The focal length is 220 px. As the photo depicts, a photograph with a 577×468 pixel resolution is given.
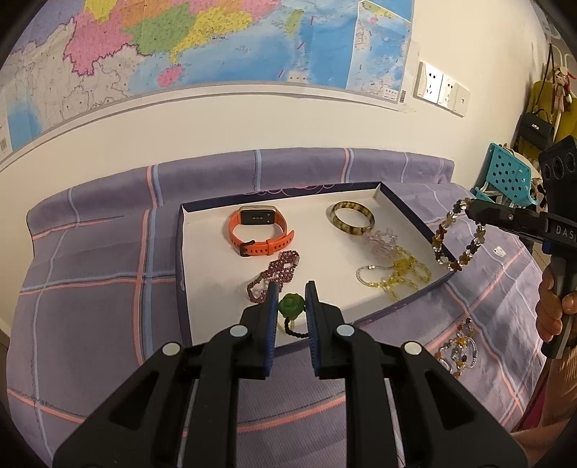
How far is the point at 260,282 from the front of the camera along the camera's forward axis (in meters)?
0.21

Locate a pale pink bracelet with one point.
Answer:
(382,241)

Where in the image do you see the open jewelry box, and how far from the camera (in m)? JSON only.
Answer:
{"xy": [182, 259], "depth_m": 0.194}

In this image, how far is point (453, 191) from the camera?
42.1 centimetres

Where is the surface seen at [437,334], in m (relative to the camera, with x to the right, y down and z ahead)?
(0.153, 0.106, 0.175)

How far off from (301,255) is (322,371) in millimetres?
176

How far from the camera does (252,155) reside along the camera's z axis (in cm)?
32.7

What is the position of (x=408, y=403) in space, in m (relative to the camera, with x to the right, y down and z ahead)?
(0.036, 0.052, 0.044)

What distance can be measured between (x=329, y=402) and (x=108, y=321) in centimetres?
20.7

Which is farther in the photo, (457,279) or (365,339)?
(457,279)

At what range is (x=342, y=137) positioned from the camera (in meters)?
0.37

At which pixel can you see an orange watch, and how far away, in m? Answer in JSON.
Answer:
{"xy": [260, 230], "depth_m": 0.259}

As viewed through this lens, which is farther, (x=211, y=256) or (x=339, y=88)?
(x=339, y=88)

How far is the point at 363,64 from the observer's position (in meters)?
0.28

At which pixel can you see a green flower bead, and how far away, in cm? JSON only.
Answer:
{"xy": [290, 306], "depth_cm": 11.9}

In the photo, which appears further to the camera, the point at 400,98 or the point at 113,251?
the point at 400,98

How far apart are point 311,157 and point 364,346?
0.34 m

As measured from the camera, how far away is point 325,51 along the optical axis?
0.831ft

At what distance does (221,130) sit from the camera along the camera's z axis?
0.971 feet

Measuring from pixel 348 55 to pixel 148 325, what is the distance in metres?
0.45

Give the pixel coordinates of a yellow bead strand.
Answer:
(397, 274)

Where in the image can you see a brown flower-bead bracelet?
(456, 236)

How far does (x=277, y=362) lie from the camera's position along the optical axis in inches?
6.06
